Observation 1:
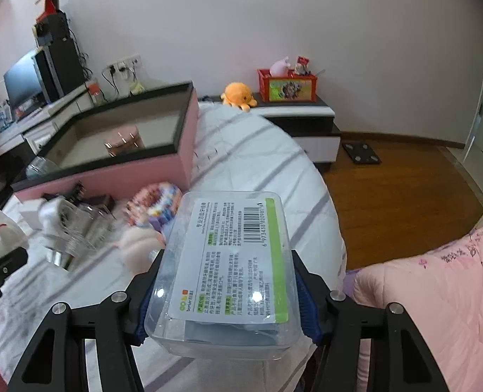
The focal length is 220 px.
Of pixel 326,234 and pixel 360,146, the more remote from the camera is pixel 360,146.
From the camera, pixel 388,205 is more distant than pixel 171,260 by 1005 millimeters.
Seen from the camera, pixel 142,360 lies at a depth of 106 millimeters.
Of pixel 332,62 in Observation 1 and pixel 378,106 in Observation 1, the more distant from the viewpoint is pixel 378,106 in Observation 1.
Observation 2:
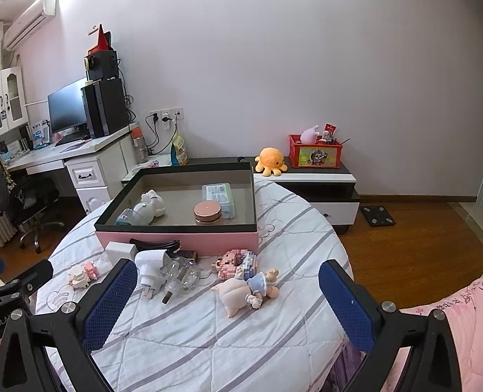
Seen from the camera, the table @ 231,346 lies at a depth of 201 millimeters.
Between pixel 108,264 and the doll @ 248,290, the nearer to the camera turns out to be the doll @ 248,290.
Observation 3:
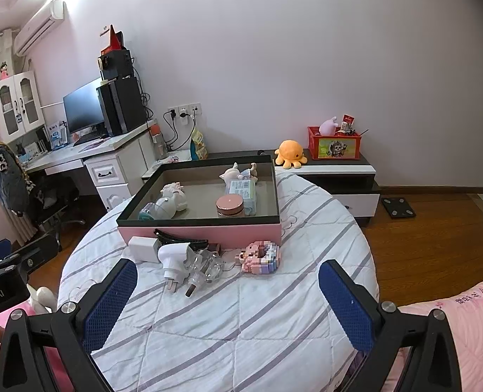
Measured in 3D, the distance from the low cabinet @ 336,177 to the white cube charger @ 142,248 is 1171 millimeters.
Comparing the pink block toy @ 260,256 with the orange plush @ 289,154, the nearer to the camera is the pink block toy.
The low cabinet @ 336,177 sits 1212 millimeters from the camera.
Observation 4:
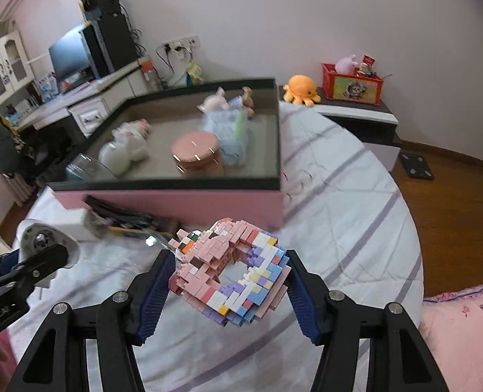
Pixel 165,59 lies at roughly 1152 millimeters from the camera.
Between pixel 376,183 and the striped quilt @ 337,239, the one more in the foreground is the striped quilt @ 337,239.
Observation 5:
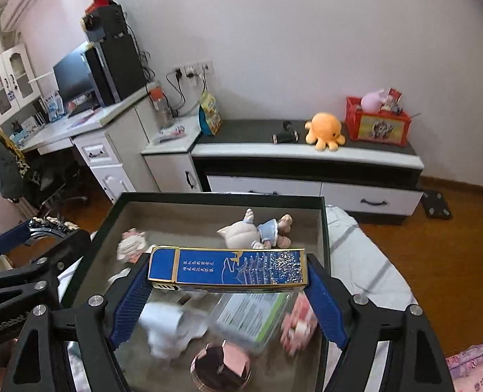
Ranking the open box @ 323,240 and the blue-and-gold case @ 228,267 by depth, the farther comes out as the open box.
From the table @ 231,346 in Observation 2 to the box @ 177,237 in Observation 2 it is 177 millimeters.
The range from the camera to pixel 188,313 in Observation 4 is 146 millimeters.
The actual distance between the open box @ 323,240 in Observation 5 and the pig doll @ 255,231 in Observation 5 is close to 75 millimeters.
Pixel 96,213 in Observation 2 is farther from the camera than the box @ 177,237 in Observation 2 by 121 millimeters.
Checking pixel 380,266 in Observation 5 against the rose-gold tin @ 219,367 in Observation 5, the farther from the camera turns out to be pixel 380,266 in Observation 5.
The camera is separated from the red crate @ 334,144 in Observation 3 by 1234 millimeters.
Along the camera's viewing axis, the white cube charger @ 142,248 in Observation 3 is 313 millimeters out.
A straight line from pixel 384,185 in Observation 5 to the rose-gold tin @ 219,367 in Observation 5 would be 1060 millimeters long.
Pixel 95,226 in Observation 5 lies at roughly 1330 millimeters from the camera.
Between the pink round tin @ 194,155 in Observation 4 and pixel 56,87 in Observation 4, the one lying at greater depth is pixel 56,87 in Observation 4.
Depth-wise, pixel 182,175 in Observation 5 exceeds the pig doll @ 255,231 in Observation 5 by 913 millimeters.
